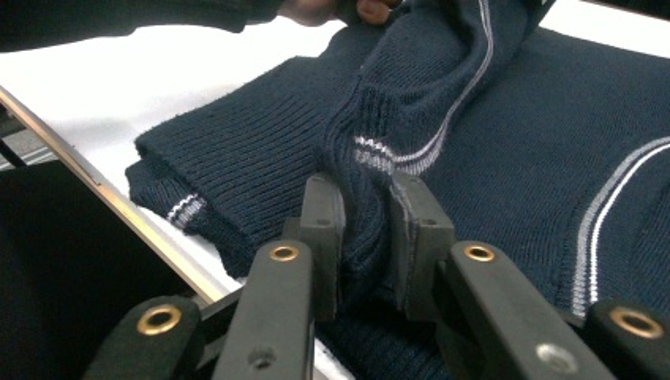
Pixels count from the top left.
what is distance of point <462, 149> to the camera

0.181 m

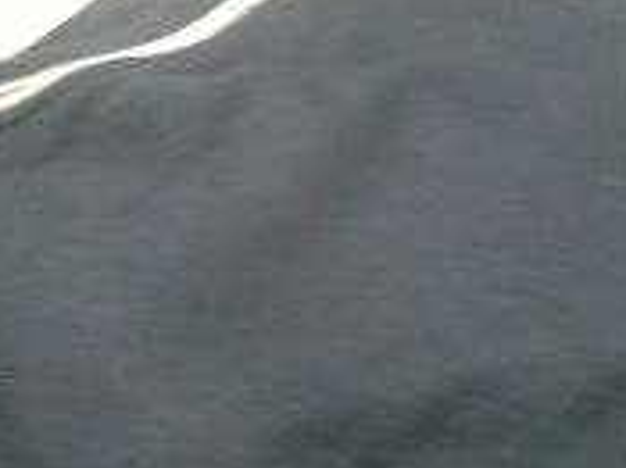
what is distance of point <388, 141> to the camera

0.209 m

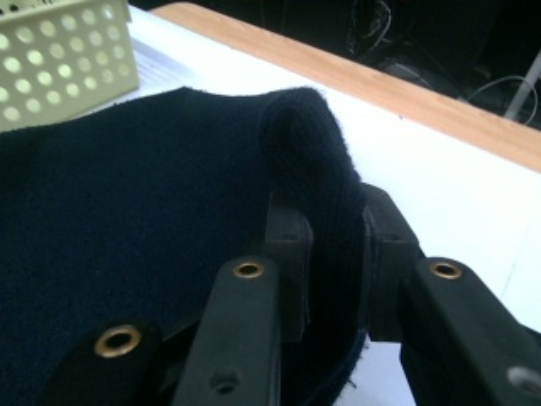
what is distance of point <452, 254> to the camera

0.212 m

